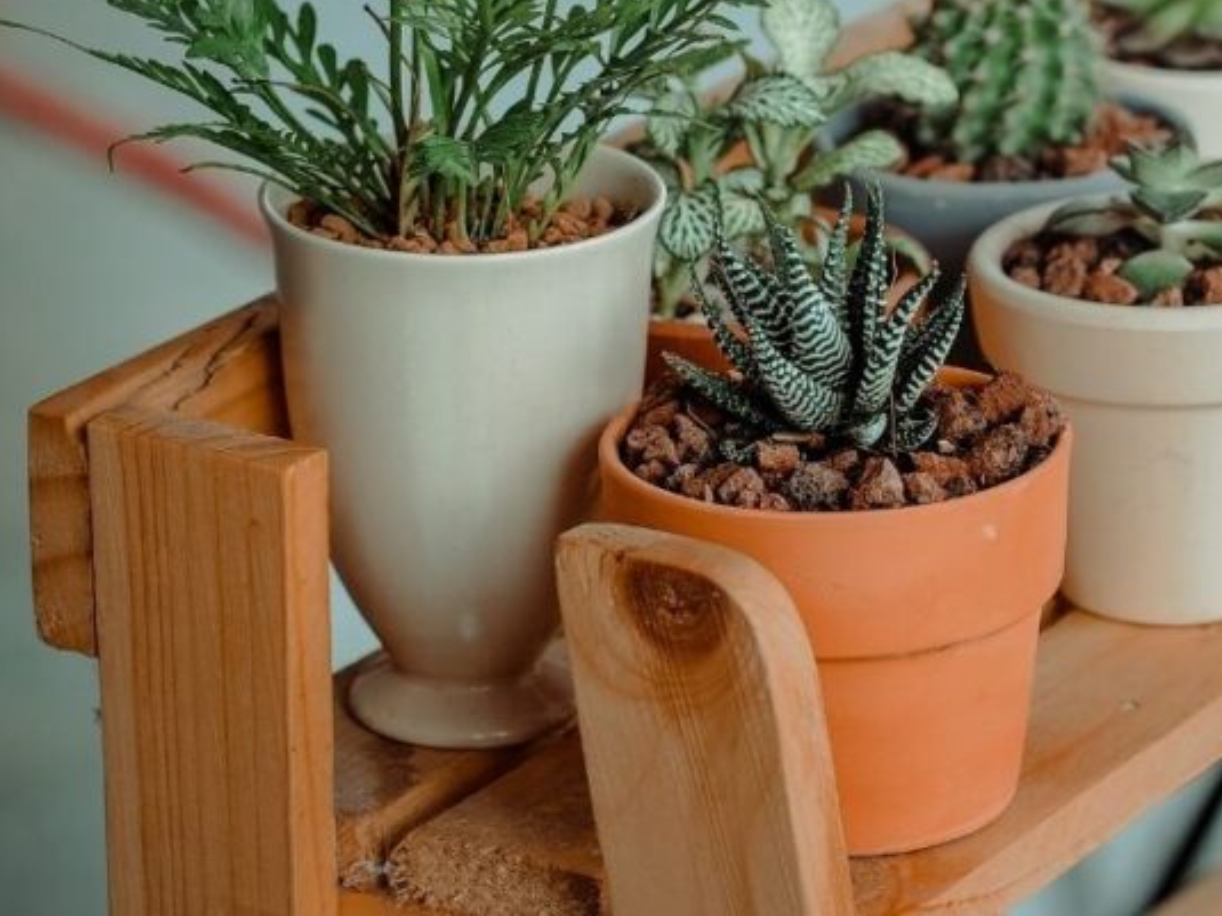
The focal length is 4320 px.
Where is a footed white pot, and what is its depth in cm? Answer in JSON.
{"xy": [464, 448], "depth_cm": 94.1}
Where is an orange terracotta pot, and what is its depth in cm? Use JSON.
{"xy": [903, 631], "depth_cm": 89.9}
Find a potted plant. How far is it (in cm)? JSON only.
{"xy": [455, 161], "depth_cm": 90.8}
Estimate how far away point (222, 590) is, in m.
0.910
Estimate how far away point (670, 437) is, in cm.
92.2
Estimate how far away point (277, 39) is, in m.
0.918
